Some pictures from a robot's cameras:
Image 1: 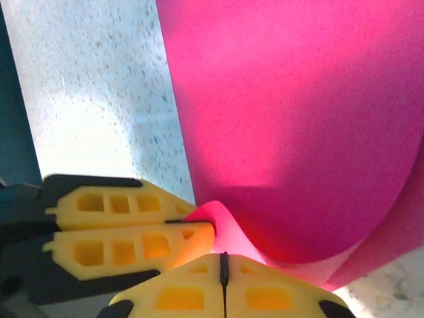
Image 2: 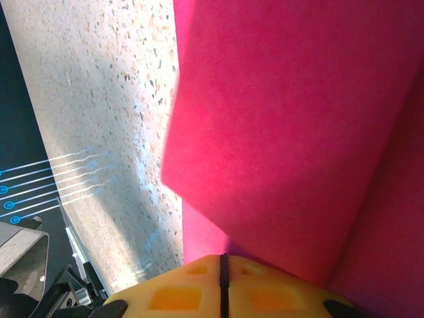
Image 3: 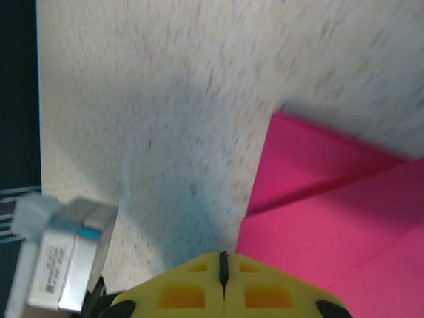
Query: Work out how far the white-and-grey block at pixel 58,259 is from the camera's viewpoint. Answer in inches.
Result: 4.8
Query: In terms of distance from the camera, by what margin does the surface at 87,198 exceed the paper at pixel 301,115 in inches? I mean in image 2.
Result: 10.0
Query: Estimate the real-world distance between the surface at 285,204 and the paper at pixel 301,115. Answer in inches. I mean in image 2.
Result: 0.9
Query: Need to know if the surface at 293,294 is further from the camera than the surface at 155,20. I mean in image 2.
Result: No
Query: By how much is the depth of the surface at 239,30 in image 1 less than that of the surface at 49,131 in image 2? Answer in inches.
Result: 12.4
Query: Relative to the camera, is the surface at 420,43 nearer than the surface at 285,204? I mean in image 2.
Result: Yes
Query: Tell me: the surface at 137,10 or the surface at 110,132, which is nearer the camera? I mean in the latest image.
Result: surface at 137,10
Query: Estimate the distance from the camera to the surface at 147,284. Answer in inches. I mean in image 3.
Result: 2.7
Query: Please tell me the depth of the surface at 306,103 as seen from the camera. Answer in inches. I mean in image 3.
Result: 5.1
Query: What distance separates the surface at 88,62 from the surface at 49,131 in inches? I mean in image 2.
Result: 11.5
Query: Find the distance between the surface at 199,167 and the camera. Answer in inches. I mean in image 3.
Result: 7.6
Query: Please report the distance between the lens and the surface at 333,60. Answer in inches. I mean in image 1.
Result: 2.9
